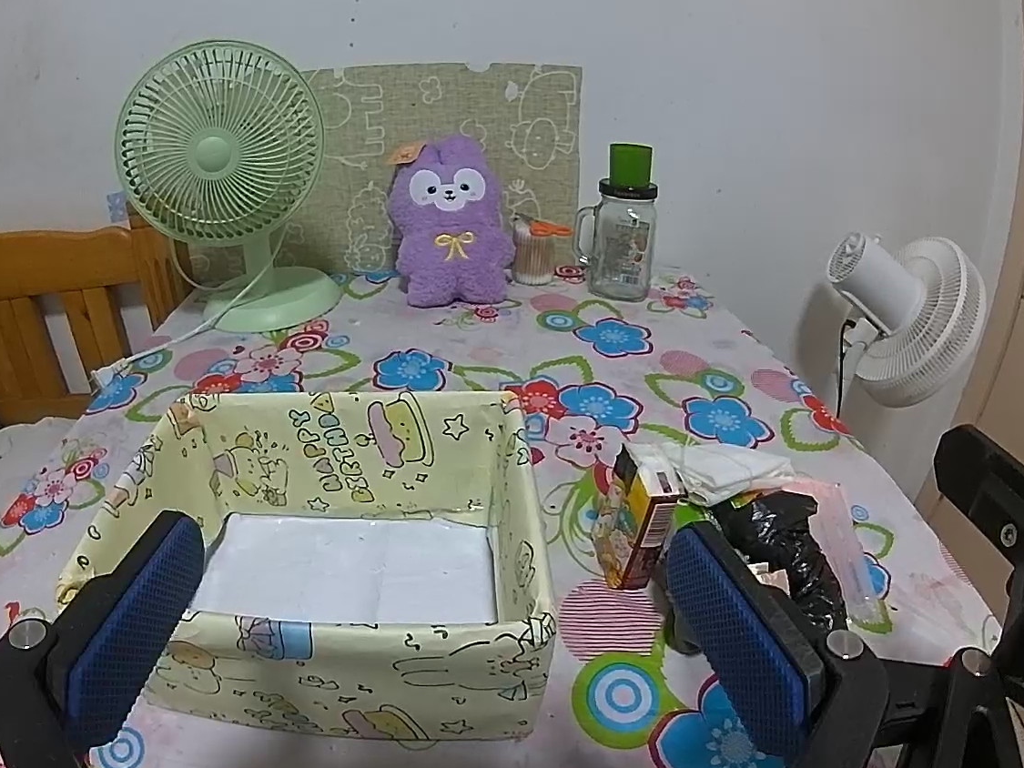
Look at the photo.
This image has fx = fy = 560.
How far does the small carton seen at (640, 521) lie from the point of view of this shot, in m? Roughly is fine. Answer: About 0.26 meters
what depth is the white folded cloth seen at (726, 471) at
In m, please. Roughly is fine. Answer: About 0.30 meters
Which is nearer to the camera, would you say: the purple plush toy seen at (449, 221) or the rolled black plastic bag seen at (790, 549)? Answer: The rolled black plastic bag
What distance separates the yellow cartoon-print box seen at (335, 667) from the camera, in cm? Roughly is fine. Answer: About 17 centimeters
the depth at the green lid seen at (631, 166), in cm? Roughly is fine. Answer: About 59 centimeters
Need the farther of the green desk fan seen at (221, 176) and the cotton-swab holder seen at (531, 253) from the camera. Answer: The cotton-swab holder
